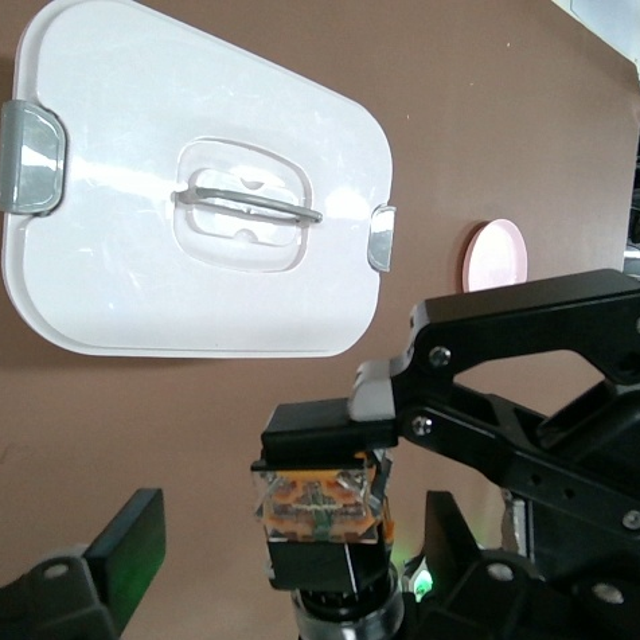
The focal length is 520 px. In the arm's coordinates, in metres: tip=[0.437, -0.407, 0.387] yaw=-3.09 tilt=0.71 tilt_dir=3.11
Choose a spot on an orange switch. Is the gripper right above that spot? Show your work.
Orange switch: pixel (316, 503)
Spot straight below the gripper: (294, 525)
Error right in the image ≈ -0.009 m (measured in the arm's xy plane; from this camera angle, the point appears right of the landing spot)
Error up in the image ≈ 0.019 m
Image right, in the arm's axes = (cos(yaw), sin(yaw)) = (cos(-3.09), sin(-3.09)) = (-0.999, -0.052)
Image up, in the arm's axes = (-sin(yaw), cos(yaw)) = (0.052, -0.999)
Move = error right × image right + error up × image up = -0.009 × (-0.999, -0.052) + 0.019 × (0.052, -0.999) = (0.010, -0.019) m
New position = tip + move = (0.437, -0.407) + (0.010, -0.019) = (0.447, -0.426) m
Length of the move = √(0.010² + (-0.019)²) = 0.021 m
Lined up (within 0.02 m)? 0.021 ≥ 0.02, so no
